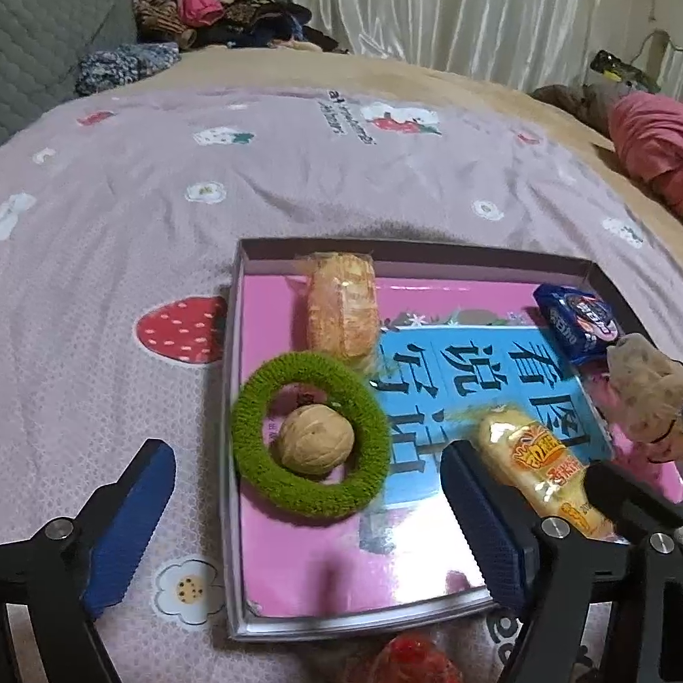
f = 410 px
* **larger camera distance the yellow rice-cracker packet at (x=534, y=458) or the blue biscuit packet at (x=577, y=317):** blue biscuit packet
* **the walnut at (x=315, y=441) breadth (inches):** 1.3
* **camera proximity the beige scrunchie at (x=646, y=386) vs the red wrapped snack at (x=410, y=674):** red wrapped snack
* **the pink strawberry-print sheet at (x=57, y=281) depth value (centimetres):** 25.2
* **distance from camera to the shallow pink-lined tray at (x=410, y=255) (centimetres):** 28.1
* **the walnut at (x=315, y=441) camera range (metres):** 0.173
